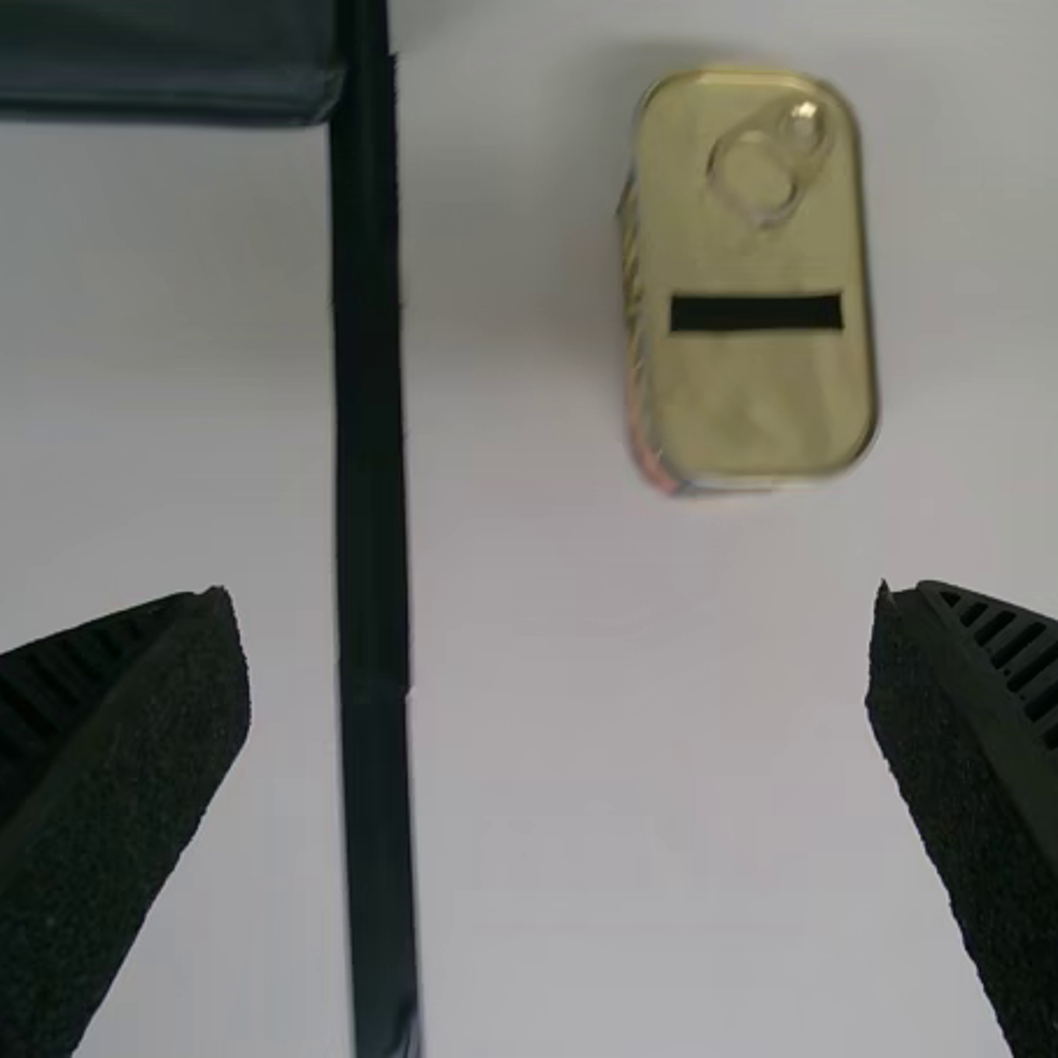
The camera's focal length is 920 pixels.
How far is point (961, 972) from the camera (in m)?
0.260
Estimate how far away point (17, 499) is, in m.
0.238
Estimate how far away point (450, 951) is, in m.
0.245
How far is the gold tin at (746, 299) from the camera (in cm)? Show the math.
Physical size: about 10.3 cm
Edges: (735, 67), (756, 488)
Size in pixels = sqrt((756 - 735)^2 + (488 - 67)^2) = 422 px
Depth = focal length * physical size / size in pixels = 920 * 10.3 / 422 = 22.5 cm
